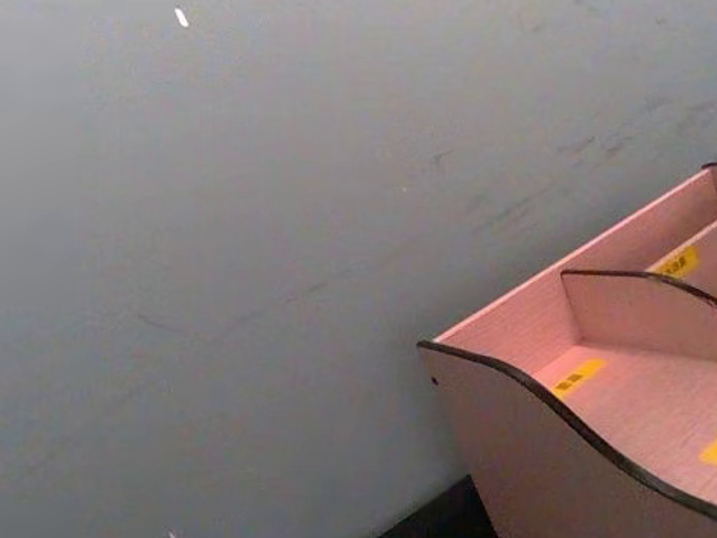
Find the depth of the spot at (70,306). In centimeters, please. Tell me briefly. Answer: 35.2 cm or so.
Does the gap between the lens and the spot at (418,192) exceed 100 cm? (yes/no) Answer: no
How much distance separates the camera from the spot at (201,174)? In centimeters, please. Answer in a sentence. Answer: That's 35.8 cm.
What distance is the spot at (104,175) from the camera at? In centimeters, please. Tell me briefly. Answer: Depth: 34.2 cm.
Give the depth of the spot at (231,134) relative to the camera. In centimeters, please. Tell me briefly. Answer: Maybe 35.8 cm.
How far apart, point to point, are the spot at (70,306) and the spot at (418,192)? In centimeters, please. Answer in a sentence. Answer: The distance is about 22.6 cm.
